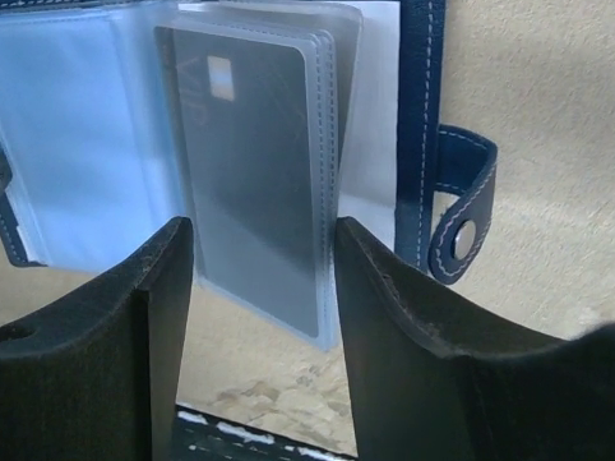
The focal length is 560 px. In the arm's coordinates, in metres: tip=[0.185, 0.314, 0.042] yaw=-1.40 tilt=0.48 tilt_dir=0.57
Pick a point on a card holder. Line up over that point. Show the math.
Card holder: at (52, 60)
Spot straight below the gripper: (265, 219)
Offset right in the picture: about -0.067 m
Offset up in the picture: about 0.038 m
Picture right, in the arm's axes = (cos(yaw), sin(yaw)) = (cos(-1.40), sin(-1.40)) = (0.170, -0.985)
Picture up, in the arm's axes = (-sin(yaw), cos(yaw)) = (0.985, 0.170)
Move = offset right * picture right + offset up * picture up = -0.067 * (0.170, -0.985) + 0.038 * (0.985, 0.170) = (0.026, 0.072) m
Goal = tip + move = (0.185, 0.314) + (0.026, 0.072) = (0.211, 0.386) m
Length of the move = sqrt(0.026^2 + 0.072^2) = 0.077 m
Lined up before moving (within 0.02 m)? 0.077 >= 0.02, so no
